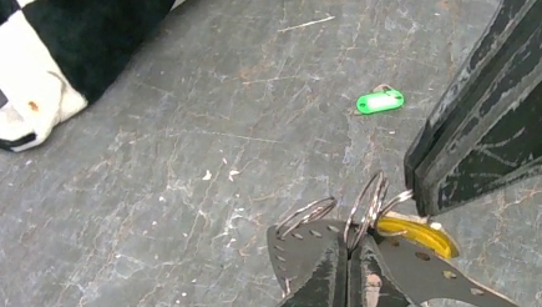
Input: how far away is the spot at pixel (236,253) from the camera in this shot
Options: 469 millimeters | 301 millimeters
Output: 469 millimeters
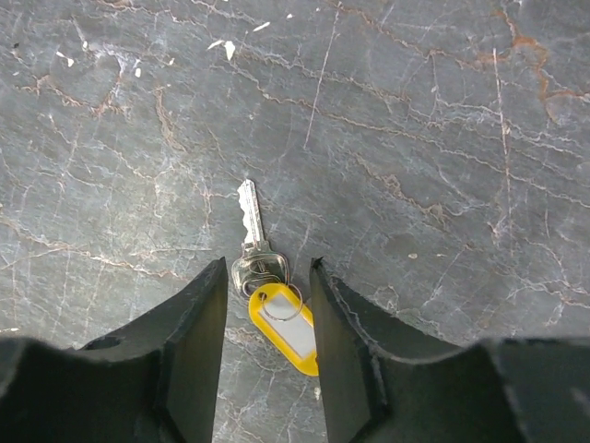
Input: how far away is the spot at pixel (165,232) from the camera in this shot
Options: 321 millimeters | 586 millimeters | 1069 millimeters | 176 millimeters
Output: 176 millimeters
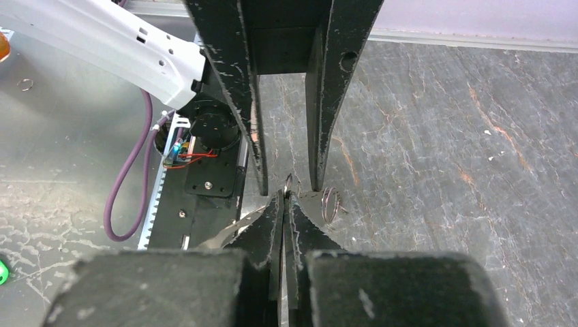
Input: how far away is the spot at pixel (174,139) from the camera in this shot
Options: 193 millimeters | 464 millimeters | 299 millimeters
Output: 464 millimeters
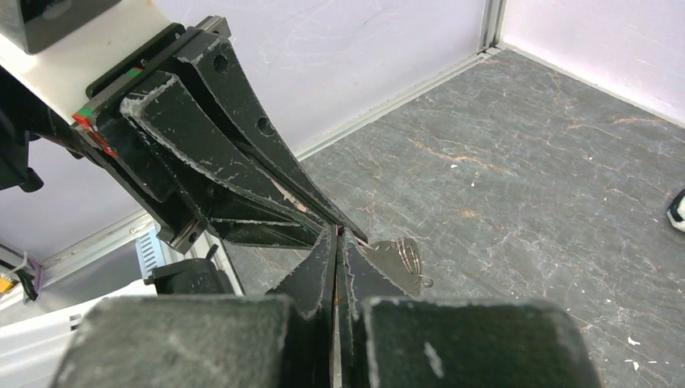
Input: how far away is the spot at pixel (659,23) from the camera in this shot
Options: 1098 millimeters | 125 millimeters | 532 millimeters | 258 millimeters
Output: 532 millimeters
